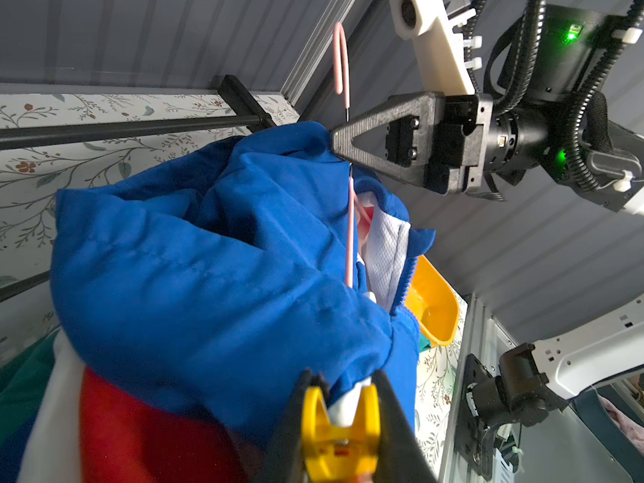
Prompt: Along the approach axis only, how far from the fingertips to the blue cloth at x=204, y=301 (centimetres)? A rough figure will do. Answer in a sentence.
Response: The approach-axis offset between the TCP and the blue cloth at x=204, y=301 is 3 cm.

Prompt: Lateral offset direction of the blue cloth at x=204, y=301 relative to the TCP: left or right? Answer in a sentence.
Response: Horizontally, the blue cloth at x=204, y=301 is offset from the gripper to the left.

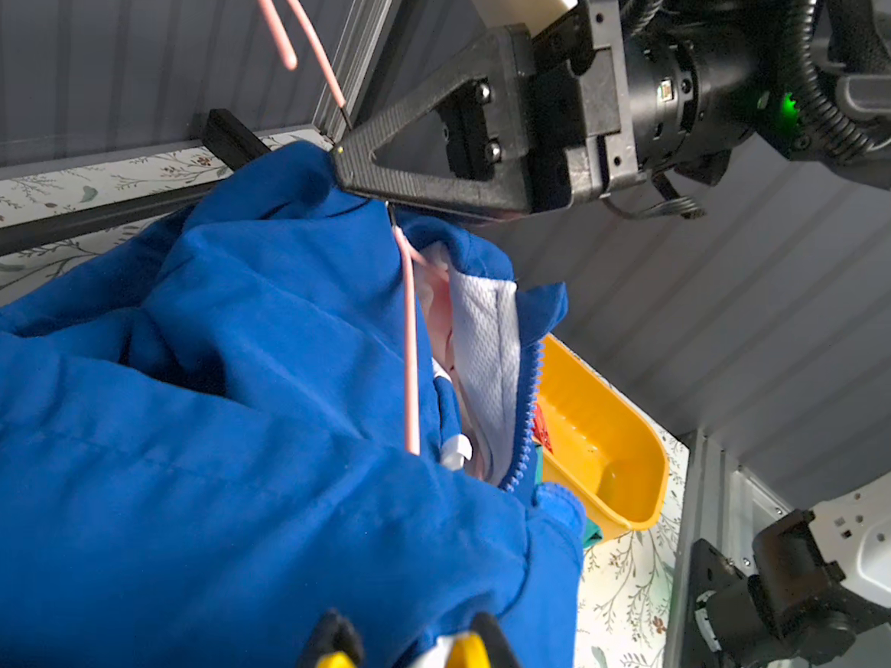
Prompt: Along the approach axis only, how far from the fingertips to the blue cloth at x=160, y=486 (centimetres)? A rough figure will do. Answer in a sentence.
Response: The approach-axis offset between the TCP and the blue cloth at x=160, y=486 is 3 cm.

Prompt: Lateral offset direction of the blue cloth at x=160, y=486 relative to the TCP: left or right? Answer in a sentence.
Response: Horizontally, the blue cloth at x=160, y=486 is offset from the gripper to the left.

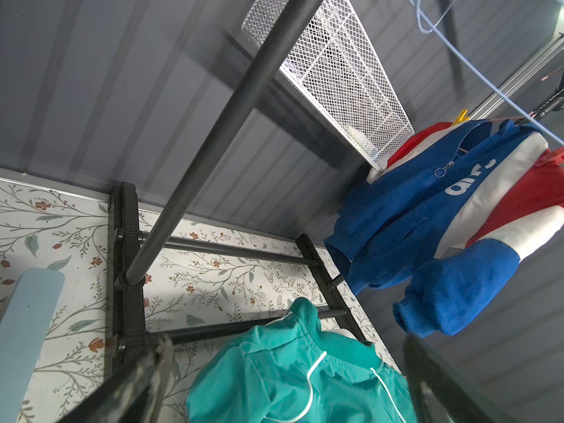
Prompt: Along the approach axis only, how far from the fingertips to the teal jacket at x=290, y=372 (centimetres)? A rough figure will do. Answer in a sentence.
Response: The approach-axis offset between the TCP and the teal jacket at x=290, y=372 is 9 cm.

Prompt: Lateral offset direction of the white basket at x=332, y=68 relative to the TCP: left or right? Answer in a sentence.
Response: Horizontally, the white basket at x=332, y=68 is offset from the gripper to the right.

